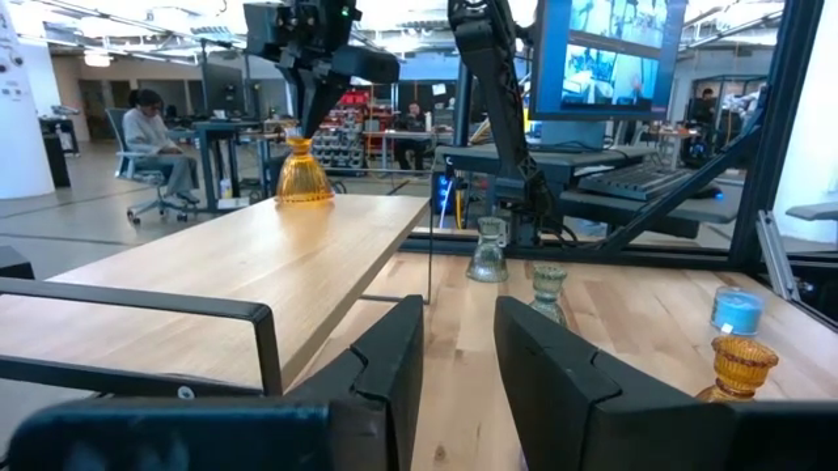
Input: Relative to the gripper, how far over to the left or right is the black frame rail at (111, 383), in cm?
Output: 14 centimeters to the left.
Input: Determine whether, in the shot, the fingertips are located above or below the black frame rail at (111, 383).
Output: Above.
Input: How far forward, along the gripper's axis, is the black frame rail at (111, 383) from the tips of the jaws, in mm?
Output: 48 millimeters.
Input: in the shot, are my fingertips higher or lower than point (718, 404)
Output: Higher.
